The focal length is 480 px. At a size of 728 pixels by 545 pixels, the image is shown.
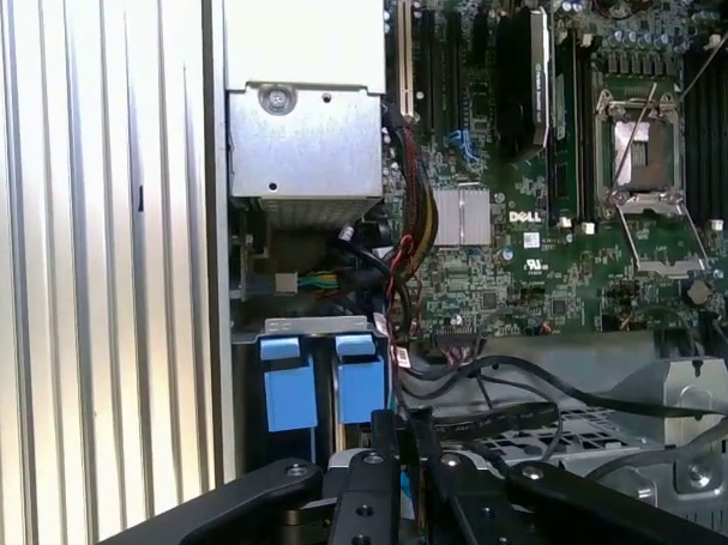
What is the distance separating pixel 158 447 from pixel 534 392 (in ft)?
0.945

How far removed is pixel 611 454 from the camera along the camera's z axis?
28.4 cm

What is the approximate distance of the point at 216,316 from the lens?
0.185 metres

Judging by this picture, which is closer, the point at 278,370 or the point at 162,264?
the point at 278,370

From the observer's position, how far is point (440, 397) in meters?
0.367

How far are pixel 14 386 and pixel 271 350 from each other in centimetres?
24.1

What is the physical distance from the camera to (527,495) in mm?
98

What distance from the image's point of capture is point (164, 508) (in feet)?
1.102

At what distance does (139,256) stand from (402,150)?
203mm

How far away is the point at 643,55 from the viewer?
0.383 metres

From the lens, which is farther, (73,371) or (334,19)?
(73,371)

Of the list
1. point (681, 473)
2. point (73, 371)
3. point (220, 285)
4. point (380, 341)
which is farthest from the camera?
point (73, 371)

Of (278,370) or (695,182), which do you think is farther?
(695,182)

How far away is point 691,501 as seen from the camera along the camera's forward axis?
29.8cm

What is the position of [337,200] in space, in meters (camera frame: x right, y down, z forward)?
(-0.011, -0.030, 0.203)

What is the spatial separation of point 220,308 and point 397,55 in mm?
242

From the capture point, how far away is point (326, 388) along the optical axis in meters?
0.214

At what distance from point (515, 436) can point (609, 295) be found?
0.150m

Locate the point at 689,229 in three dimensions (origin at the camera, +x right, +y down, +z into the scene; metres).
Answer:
(0.269, -0.036, 0.391)

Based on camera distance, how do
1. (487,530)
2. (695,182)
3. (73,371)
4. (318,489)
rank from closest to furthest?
(487,530) < (318,489) < (73,371) < (695,182)

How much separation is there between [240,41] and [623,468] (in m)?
0.278

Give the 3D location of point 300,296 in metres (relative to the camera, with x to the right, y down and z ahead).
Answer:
(-0.037, 0.014, 0.278)

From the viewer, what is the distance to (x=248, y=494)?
9.5cm
